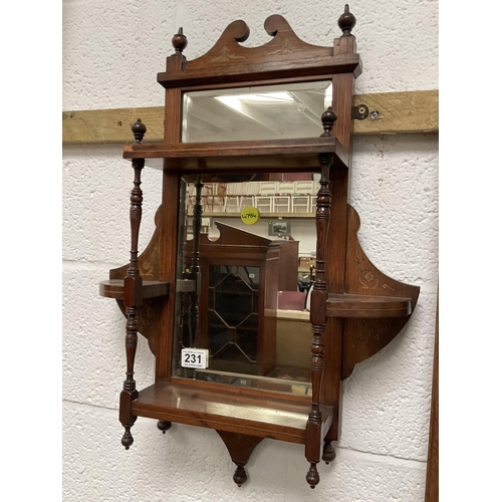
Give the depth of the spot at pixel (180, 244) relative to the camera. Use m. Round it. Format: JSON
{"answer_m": 1.22}
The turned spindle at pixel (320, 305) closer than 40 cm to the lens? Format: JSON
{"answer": false}
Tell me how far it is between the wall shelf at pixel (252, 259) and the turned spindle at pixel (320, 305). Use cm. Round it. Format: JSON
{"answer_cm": 18}
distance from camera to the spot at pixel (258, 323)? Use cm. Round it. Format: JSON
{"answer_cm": 117}
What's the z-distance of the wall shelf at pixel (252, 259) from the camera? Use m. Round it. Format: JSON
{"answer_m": 1.17}
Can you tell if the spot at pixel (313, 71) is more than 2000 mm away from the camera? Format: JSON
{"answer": false}
